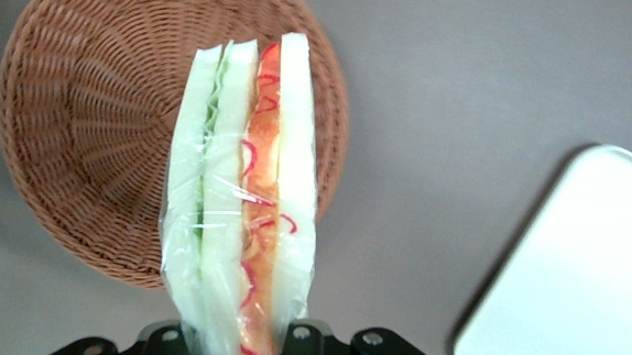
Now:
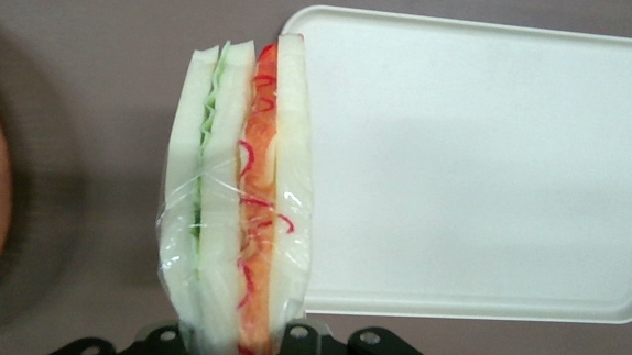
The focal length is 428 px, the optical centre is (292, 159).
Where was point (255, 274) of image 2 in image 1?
moved
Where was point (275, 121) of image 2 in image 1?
moved
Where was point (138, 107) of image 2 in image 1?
[427, 164]
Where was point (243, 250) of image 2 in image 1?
moved
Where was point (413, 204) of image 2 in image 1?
[610, 336]
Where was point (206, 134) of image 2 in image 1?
moved
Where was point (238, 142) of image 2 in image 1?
moved
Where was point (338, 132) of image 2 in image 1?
[579, 252]
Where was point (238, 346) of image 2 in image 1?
moved
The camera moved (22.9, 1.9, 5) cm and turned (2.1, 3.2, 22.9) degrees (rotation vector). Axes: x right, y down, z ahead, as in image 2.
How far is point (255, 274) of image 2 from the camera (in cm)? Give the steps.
In image 1: it moved, so can't triangulate
Depth ~ 12.4 cm
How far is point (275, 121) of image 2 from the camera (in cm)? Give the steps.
In image 1: it moved, so can't triangulate
Depth ~ 15.2 cm
